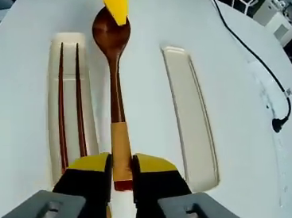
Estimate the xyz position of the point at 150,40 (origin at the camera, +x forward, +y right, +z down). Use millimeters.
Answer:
(277, 10, -119)

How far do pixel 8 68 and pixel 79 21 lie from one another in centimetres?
14.6

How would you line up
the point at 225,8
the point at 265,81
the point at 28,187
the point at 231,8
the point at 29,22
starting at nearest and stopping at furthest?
the point at 28,187 → the point at 29,22 → the point at 265,81 → the point at 225,8 → the point at 231,8

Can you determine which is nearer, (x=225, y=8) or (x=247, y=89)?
(x=247, y=89)

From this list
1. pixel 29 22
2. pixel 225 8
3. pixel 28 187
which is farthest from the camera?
pixel 225 8

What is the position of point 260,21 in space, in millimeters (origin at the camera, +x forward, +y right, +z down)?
(2230, 2179, -1441)

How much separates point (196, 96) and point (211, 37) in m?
0.201

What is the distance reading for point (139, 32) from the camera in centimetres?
27.8

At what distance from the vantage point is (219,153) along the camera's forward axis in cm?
23.2

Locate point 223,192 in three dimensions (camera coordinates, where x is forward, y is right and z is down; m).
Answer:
(0.208, 0.116, 0.127)

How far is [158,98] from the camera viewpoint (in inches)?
9.17

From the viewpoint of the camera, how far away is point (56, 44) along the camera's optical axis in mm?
203

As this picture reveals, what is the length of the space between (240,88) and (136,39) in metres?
0.241

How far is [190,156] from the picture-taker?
0.213 metres

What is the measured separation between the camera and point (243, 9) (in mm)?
1592

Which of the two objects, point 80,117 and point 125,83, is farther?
point 125,83

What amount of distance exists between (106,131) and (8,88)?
0.135 m

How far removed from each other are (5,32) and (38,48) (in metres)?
0.082

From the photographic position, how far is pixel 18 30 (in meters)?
0.190

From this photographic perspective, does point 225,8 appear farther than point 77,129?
Yes

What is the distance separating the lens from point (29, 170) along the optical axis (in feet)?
0.453

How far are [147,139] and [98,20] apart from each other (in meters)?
0.151

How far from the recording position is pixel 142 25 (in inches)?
11.39
